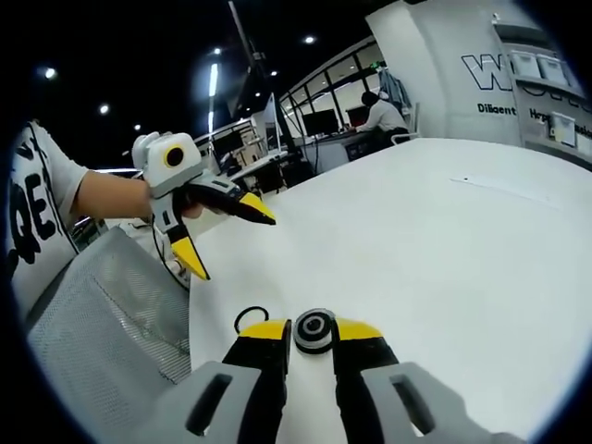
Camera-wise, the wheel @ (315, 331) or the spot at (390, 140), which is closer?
wheel @ (315, 331)
